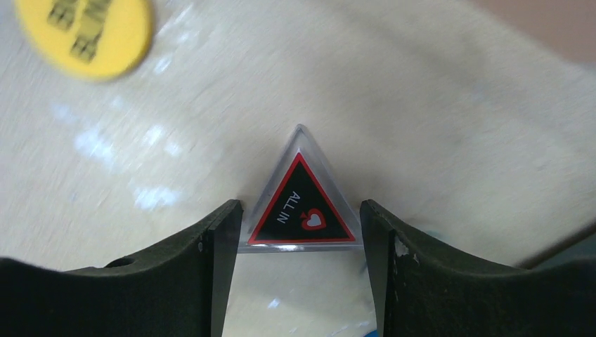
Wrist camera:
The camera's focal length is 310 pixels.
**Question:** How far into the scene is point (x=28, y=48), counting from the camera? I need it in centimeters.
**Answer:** Depth: 12.7 cm.

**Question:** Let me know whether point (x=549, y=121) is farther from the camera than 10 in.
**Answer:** nope

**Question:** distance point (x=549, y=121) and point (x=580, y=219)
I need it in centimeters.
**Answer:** That's roughly 6.0 cm.

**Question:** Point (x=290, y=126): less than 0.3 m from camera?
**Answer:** yep

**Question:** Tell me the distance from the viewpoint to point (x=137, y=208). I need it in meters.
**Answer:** Roughly 0.153 m.

